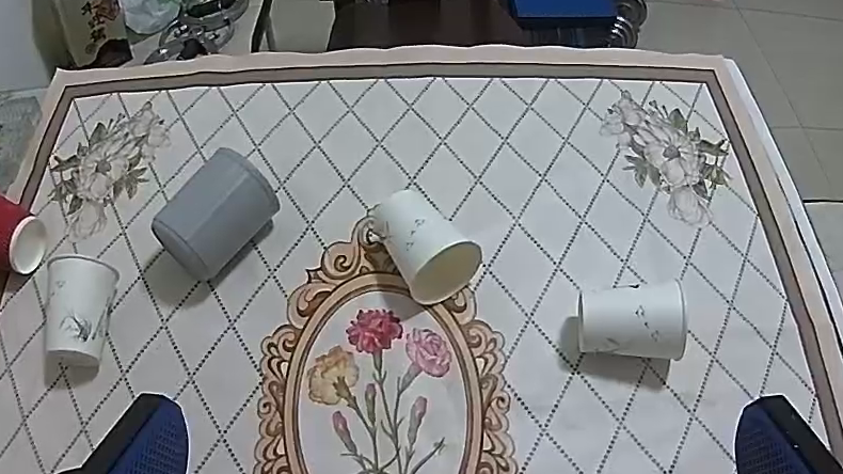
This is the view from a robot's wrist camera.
- I'm trying to figure out which is smaller in real life, the white cup at (433, 254) or the floral oval medallion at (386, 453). Which is it?
A) the floral oval medallion
B) the white cup
- B
- Compared to the grey cup at (226, 202), is the floral oval medallion more to the left or to the right in this photo?
A) right
B) left
- A
- in the picture, is the grey cup at (226, 202) down or up relative to the floral oval medallion?
A) up
B) down
- A
- If the white cup at (433, 254) were picked up and set down at the grey cup at (226, 202), which way would it have moved across the image: left or right?
A) left
B) right
- A
- To head to the white cup at (433, 254), should the floral oval medallion move down or up in the image?
A) down
B) up
- B
